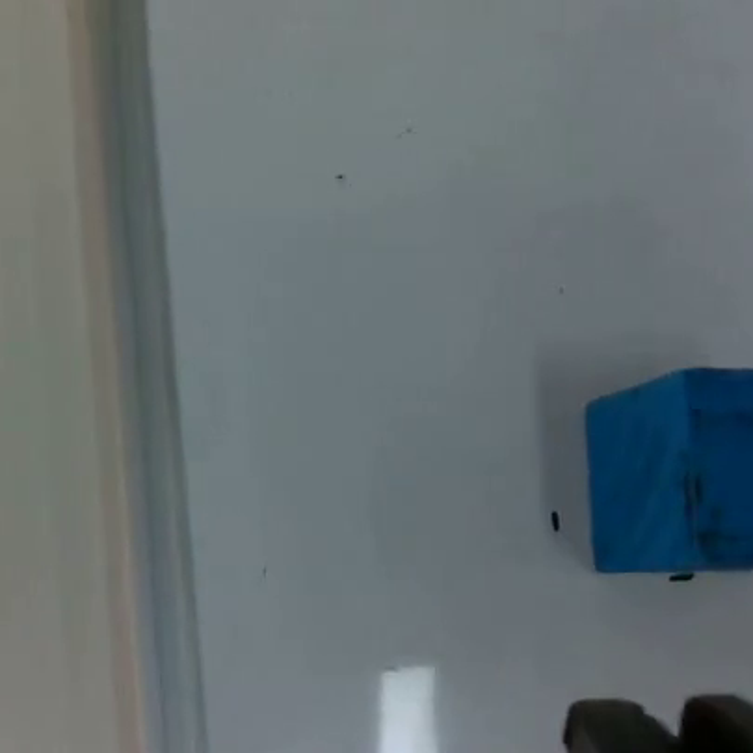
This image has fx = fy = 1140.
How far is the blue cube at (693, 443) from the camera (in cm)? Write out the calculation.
Actual span ≈ 5.0 cm
Edges: (693, 369), (693, 571)
Span in the image = 571 - 369 = 202 px
Depth = focal length · actual span / span in the image = 1140 · 5.0 / 202 = 28.2 cm
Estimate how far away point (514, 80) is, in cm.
35.3
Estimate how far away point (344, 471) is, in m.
0.319
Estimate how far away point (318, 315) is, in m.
0.326
